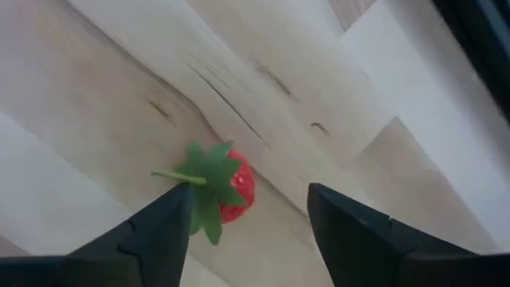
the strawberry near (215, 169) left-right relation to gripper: left
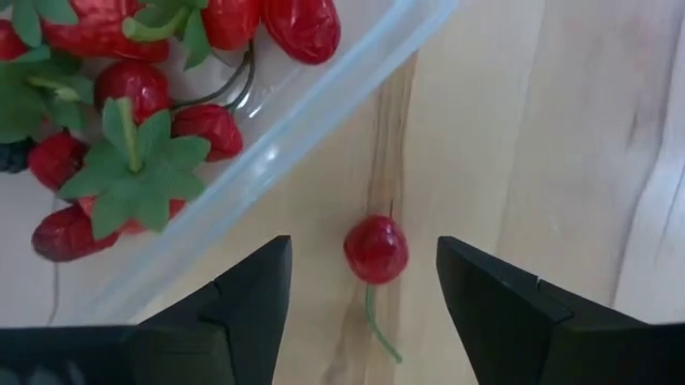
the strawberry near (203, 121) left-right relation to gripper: left
